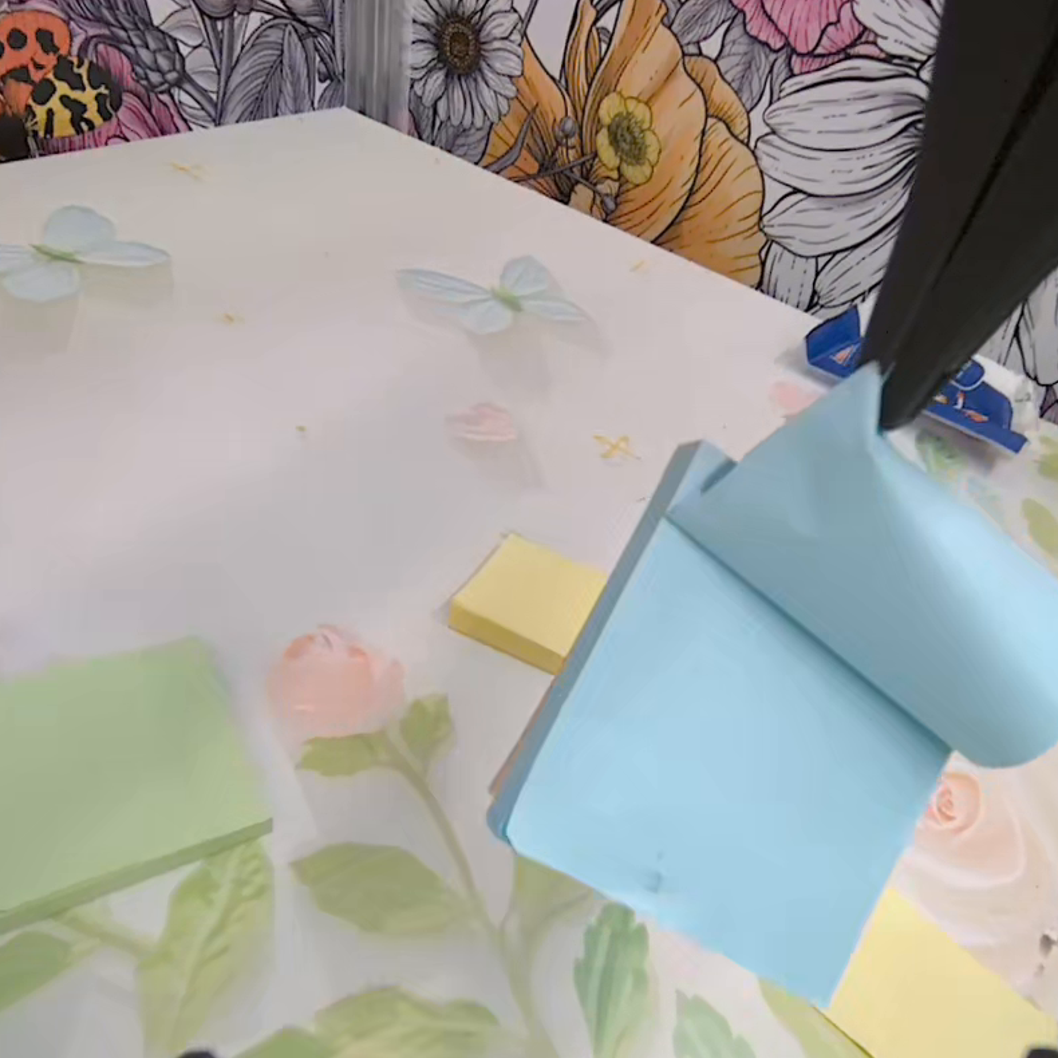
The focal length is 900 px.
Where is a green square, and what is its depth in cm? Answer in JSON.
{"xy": [90, 769], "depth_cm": 26.5}
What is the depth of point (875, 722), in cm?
18.3
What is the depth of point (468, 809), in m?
0.285
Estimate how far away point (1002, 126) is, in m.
0.126
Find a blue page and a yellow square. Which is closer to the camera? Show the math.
Blue page: pixel (715, 780), depth ≈ 17.8 cm
Yellow square: pixel (528, 601), depth ≈ 35.0 cm
Depths: 17.8 < 35.0
Answer: blue page
